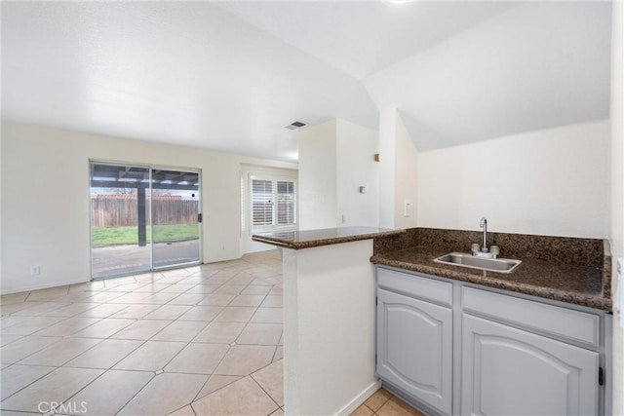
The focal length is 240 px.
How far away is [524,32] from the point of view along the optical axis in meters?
1.26

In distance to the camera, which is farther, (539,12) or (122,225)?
(122,225)

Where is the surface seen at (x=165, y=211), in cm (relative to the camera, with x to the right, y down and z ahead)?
(-285, 8, 464)

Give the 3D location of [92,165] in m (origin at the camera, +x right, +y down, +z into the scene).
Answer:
(-3.65, -0.71, 3.96)

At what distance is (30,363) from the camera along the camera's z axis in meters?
1.87

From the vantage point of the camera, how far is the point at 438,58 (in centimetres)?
157

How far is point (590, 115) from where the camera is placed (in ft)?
4.43

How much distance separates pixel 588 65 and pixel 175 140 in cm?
494

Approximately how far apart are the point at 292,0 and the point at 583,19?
1.42 m

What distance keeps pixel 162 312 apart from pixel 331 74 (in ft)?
10.4

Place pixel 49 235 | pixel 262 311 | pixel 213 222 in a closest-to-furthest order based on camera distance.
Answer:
pixel 262 311 < pixel 49 235 < pixel 213 222

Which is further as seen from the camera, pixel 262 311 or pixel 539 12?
pixel 262 311

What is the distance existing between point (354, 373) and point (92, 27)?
275 cm

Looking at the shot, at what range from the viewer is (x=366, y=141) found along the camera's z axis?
3.57 metres

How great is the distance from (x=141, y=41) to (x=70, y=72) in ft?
3.19

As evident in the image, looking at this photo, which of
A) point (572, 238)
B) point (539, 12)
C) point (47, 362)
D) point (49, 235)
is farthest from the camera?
point (49, 235)

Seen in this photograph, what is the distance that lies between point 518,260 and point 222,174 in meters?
5.09

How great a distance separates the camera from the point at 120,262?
4.31m

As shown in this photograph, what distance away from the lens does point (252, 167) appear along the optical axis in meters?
5.99

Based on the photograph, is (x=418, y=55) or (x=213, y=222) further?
(x=213, y=222)

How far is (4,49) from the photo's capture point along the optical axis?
5.68 feet

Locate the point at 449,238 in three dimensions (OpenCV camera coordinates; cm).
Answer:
(110, 24, 190)

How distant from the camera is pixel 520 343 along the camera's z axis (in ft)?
3.41
